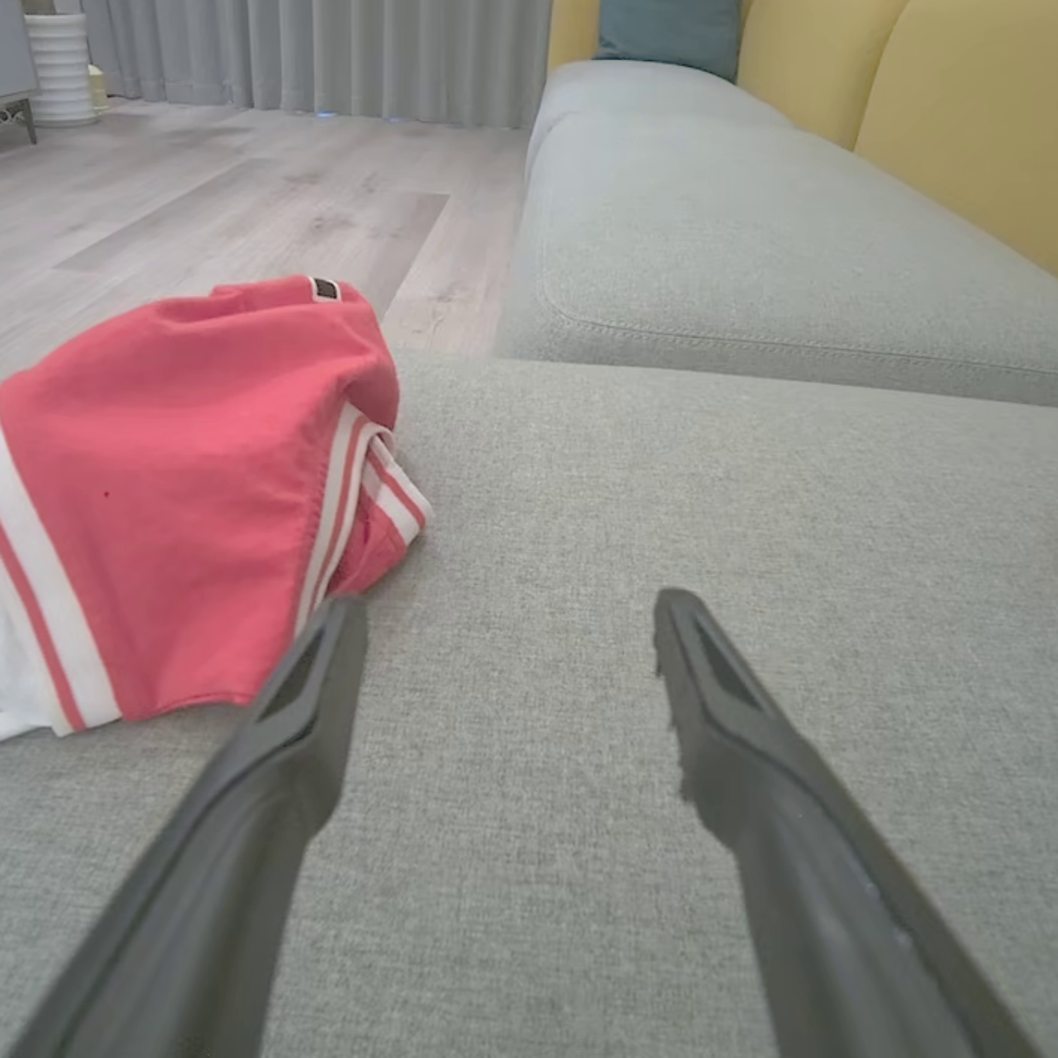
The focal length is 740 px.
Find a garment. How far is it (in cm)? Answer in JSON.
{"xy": [77, 536], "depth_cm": 17.9}
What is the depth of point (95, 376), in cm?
19.0
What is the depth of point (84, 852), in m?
0.173
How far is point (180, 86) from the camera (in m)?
3.294
